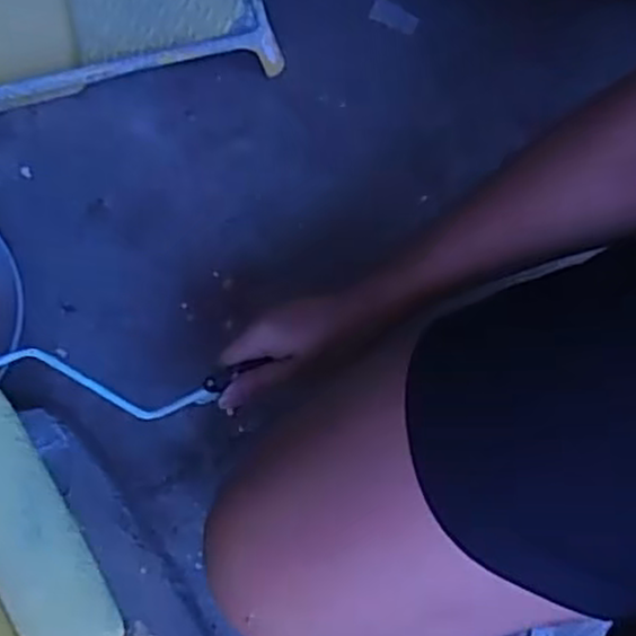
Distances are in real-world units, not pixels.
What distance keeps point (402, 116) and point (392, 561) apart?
48.8cm

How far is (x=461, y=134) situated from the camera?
0.811m

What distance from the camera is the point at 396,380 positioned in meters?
0.477

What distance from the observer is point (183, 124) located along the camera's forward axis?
2.628 ft

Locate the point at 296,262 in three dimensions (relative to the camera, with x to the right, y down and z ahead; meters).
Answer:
(-0.021, -0.053, 0.790)

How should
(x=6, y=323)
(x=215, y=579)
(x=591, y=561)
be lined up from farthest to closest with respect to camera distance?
(x=6, y=323)
(x=215, y=579)
(x=591, y=561)

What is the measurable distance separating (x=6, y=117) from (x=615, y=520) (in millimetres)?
650

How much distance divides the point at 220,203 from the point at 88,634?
416 mm

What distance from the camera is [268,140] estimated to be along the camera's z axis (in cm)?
79.6

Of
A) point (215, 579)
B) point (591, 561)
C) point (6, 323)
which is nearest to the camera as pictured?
point (591, 561)

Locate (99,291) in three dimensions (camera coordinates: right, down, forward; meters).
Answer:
(-0.206, -0.025, 0.787)

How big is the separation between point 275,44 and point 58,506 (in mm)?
465

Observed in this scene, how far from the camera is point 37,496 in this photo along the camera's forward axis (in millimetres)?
526

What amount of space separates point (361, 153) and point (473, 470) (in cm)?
43.5

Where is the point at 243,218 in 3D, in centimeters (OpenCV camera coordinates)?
(-7.1, -9.5, 79.0)

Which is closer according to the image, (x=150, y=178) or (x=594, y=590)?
(x=594, y=590)

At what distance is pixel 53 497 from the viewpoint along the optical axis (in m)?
0.533

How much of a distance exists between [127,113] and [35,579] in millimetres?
462

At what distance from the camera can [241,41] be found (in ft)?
2.504

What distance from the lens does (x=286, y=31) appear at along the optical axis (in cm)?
80.3

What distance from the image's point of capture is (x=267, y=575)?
0.464m

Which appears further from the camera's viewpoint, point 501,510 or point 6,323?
point 6,323

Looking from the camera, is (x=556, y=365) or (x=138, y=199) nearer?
(x=556, y=365)
